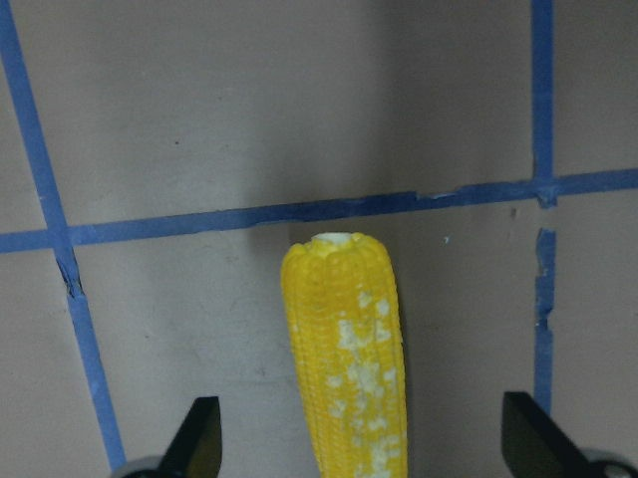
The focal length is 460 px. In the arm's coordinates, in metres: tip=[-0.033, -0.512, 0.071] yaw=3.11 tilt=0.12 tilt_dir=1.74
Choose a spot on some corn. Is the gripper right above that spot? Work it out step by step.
Corn: at (337, 278)
Where the gripper would land: (349, 359)
Offset right in the picture ≈ -0.004 m
Offset up in the picture ≈ 0.035 m
Picture right, in the arm's axes = (cos(yaw), sin(yaw)) = (cos(3.11), sin(3.11)) = (-1.000, 0.032)
Picture up, in the arm's axes = (-sin(yaw), cos(yaw)) = (-0.032, -1.000)
Move = offset right × picture right + offset up × picture up = -0.004 × (-1.000, 0.032) + 0.035 × (-0.032, -1.000) = (0.003, -0.035) m
New position = tip + move = (-0.033, -0.512) + (0.003, -0.035) = (-0.030, -0.547) m
Distance to move = √(0.003² + (-0.035)²) = 0.035 m
Lined up (within 0.02 m)? 0.035 ≥ 0.02, so no
